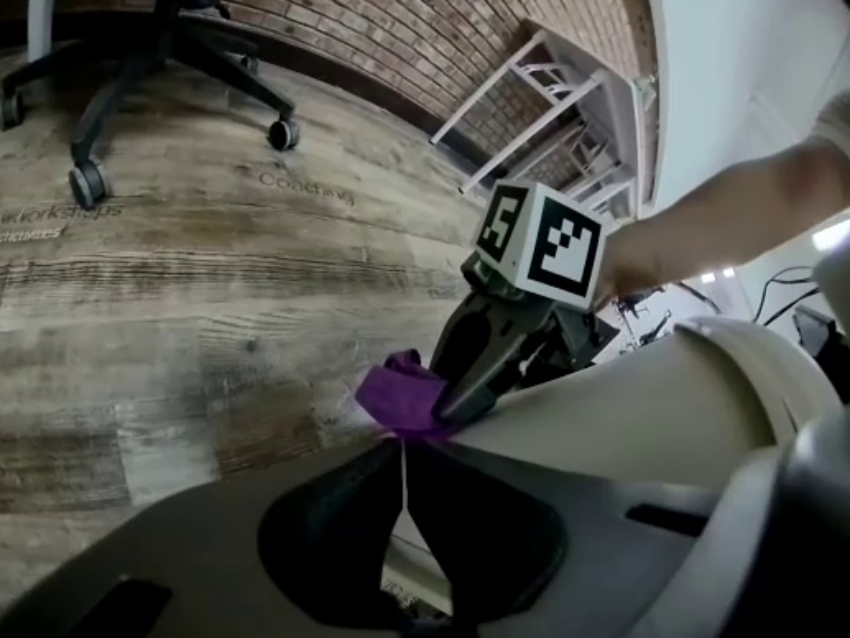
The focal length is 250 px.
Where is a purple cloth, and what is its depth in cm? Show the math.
Location: (398, 393)
Opposite edges: (387, 426), (437, 376)
Size in pixels = sqrt((437 - 387)^2 + (426 - 376)^2) = 71 px
True size ≈ 6.1 cm
Depth = focal length * true size / size in pixels = 250 * 6.1 / 71 = 21.5 cm
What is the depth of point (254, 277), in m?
0.319
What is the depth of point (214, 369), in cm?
24.5
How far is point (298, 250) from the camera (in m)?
0.382
